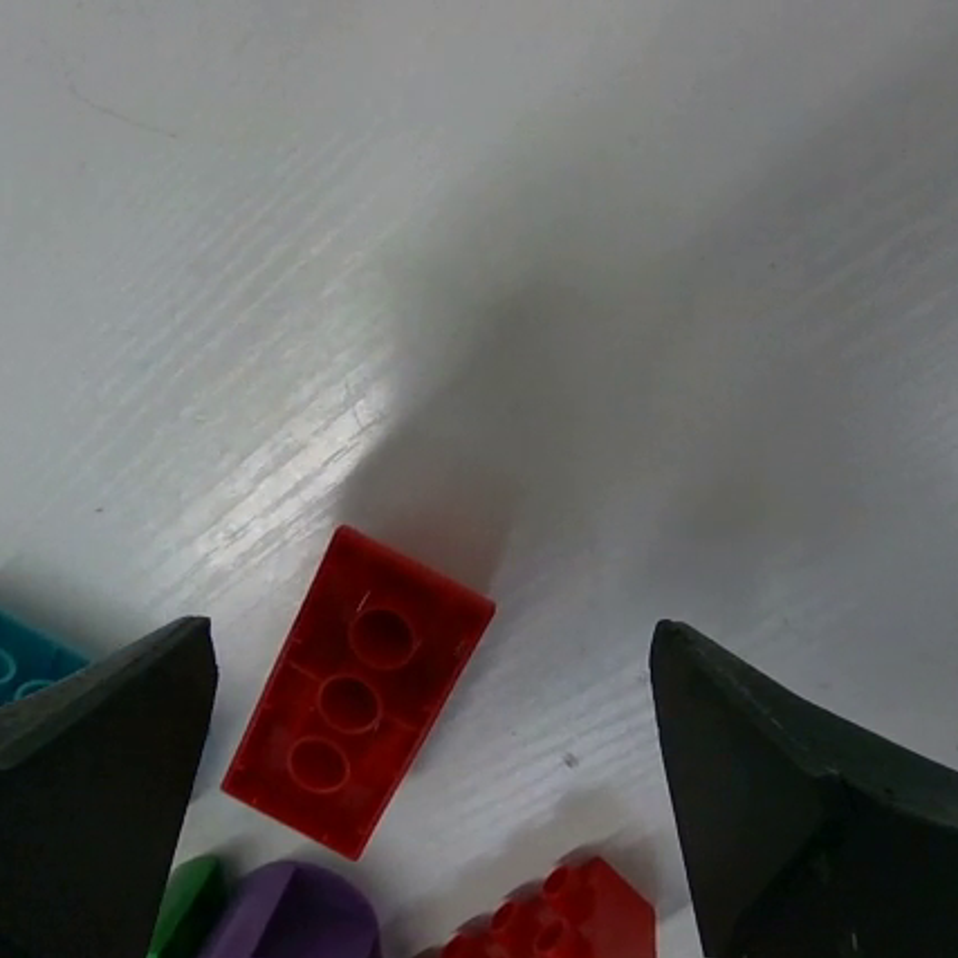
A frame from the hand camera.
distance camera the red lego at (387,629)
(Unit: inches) 6.3 in
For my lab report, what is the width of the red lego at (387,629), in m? 0.030 m
